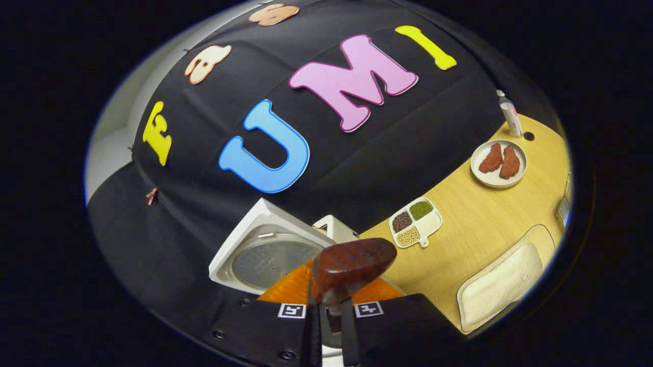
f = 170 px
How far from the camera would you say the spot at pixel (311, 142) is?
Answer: about 493 millimetres
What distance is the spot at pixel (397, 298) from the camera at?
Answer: about 62 millimetres
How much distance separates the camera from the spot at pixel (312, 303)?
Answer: about 69 millimetres
